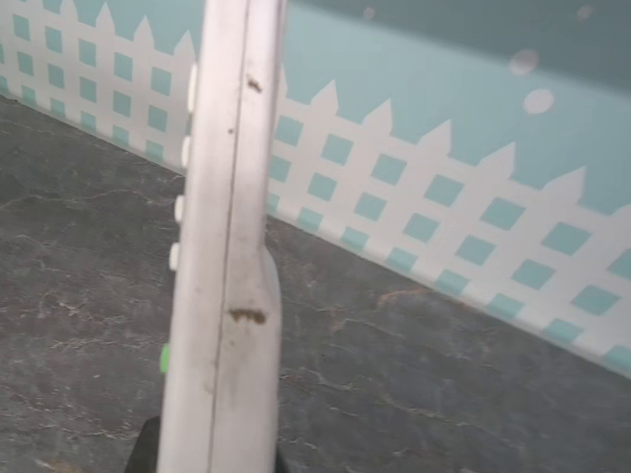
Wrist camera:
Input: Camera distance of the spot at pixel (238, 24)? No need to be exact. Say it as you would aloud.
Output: Sixty-nine millimetres
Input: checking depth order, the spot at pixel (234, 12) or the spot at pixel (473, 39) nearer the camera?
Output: The spot at pixel (234, 12)
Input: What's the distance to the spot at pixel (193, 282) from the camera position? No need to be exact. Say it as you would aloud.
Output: Sixty-two millimetres
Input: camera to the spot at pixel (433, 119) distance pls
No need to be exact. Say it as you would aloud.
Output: Four hundred forty-eight millimetres
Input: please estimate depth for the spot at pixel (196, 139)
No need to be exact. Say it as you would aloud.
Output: Sixty-five millimetres
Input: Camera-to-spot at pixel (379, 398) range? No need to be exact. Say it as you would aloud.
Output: Three hundred seventy-one millimetres
